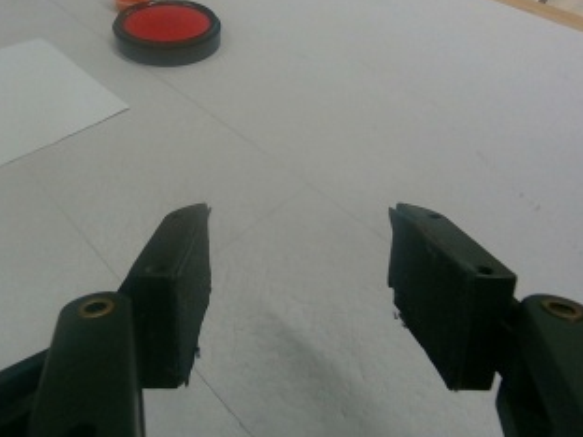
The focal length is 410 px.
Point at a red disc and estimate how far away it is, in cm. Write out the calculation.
Pixel: (165, 21)
Opposite edges: (124, 23), (210, 23)
Size in pixels = 210 - 124 = 86 px
True size: about 5.5 cm
Depth = focal length * true size / size in pixels = 410 * 5.5 / 86 = 26.2 cm
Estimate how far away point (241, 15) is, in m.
0.303
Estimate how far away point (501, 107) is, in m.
0.244
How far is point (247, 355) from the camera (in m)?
0.136
